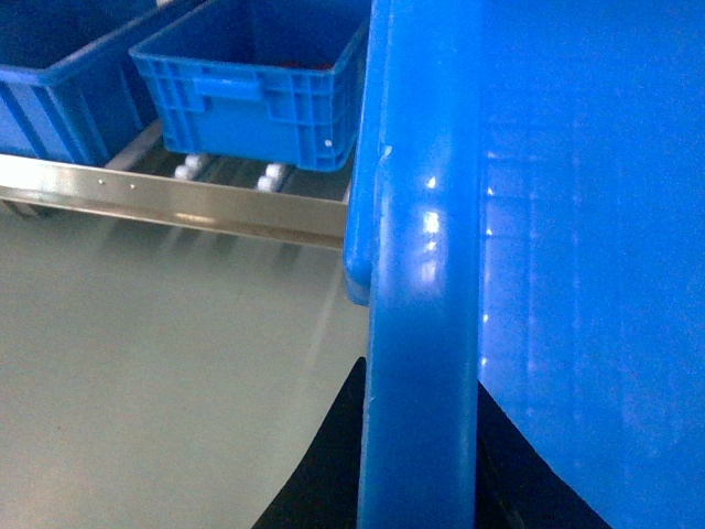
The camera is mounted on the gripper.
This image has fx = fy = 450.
Q: For this image, determine the depth of point (453, 34).
A: 7.9 cm
Q: Which has the larger distance to the camera, point (412, 389) or point (519, 209)?
A: Point (519, 209)
Q: Which would the camera see as farther away: point (279, 109) or point (614, 97)?
A: Point (279, 109)
